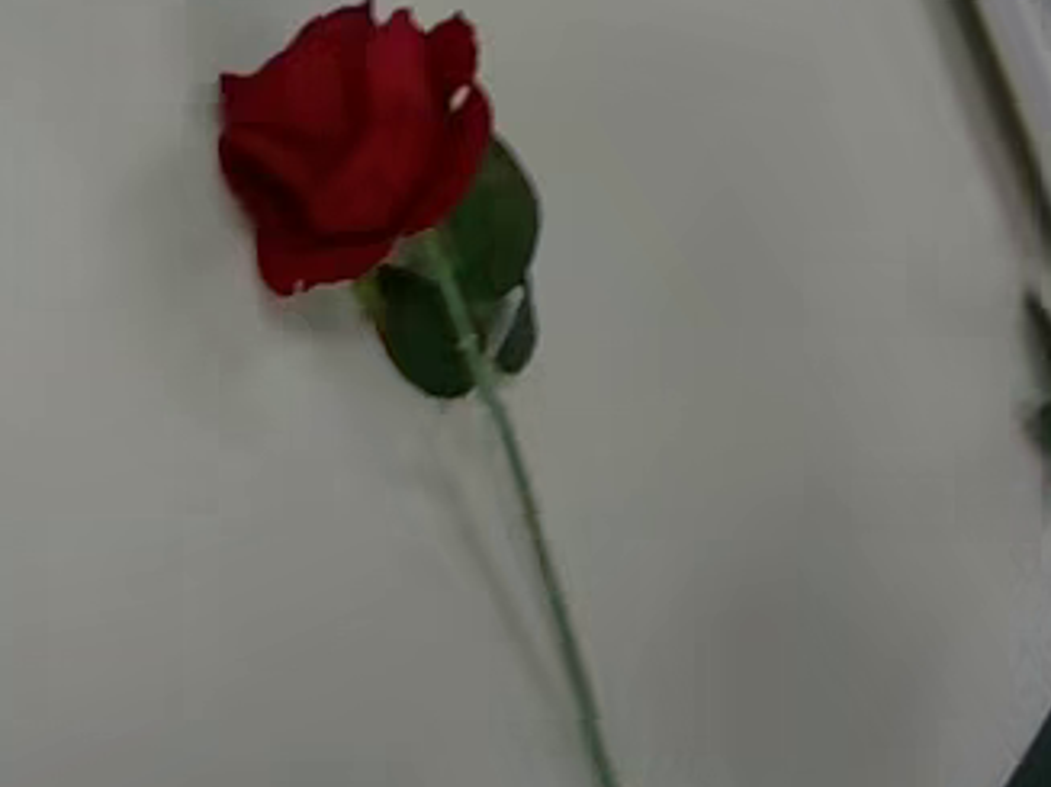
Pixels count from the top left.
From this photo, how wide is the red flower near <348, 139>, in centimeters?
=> 8.4 cm
